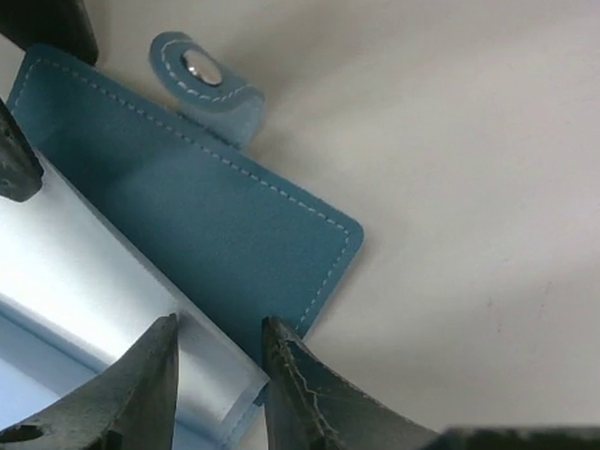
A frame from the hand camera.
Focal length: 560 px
How far do the fingertips need to slide left or right to match up with the pale inner leaf at x=66, y=293? A rough figure will do. -> 4 centimetres left
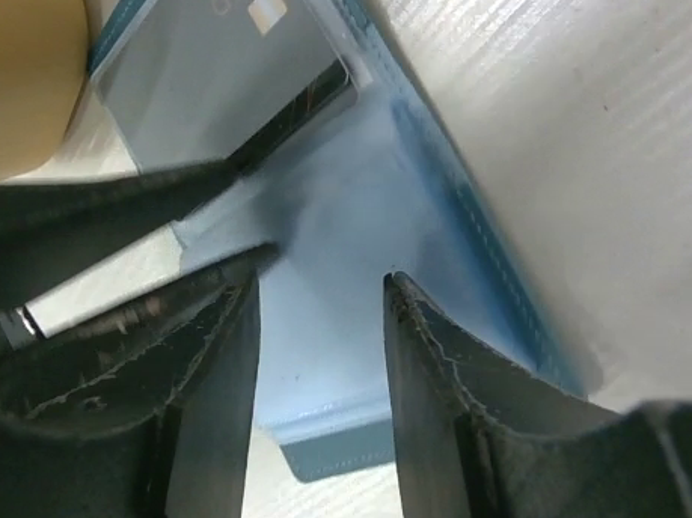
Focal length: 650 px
How far do the fingertips need to slide left or right to match up with the tan oval wooden tray at x=23, y=12? A rough figure will do. -> 9 centimetres left
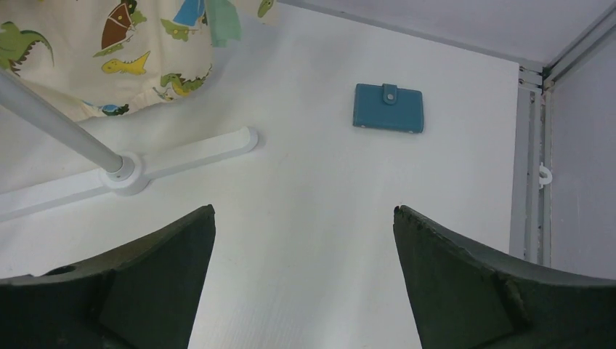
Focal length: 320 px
How far do the fingertips need to slide left or right to match up with the closed card holder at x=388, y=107? A rough figure will do. -> 13 centimetres right
